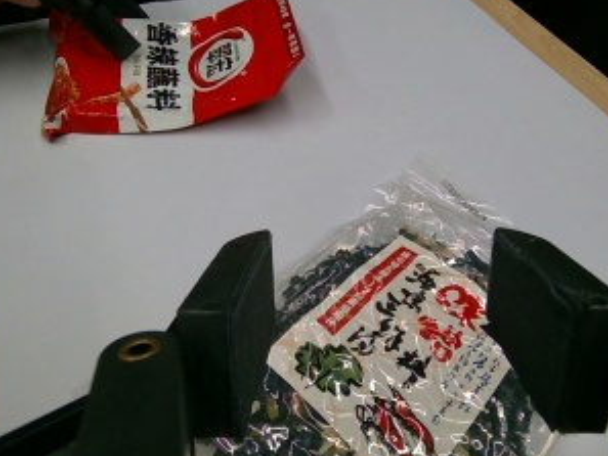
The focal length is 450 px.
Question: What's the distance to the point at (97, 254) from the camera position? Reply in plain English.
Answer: About 0.303 m from the camera.

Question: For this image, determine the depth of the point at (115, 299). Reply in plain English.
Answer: Approximately 0.284 m.

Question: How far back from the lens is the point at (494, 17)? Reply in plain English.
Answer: Roughly 0.503 m from the viewpoint.

